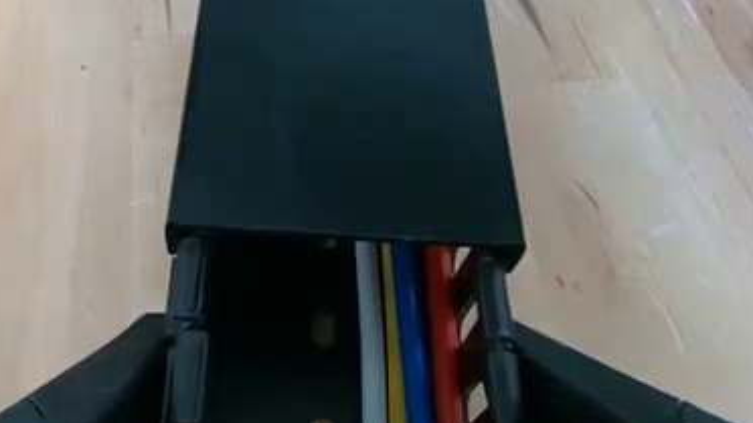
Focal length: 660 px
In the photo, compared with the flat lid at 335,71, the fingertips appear lower.
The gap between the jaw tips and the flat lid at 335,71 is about 1.8 inches.
